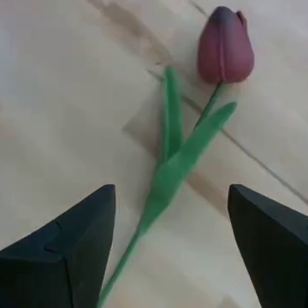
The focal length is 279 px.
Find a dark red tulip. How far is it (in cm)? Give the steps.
Location: (224, 47)
Endpoints: (198, 44), (251, 44)
Span in pixels = 251 − 198 = 53 px
True span ≈ 3.2 cm
Distance from the camera = focal length × true span / span in pixels = 279 × 3.2 / 53 = 16.8 cm
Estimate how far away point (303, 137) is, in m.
0.197
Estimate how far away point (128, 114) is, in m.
0.204
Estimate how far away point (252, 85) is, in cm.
19.8
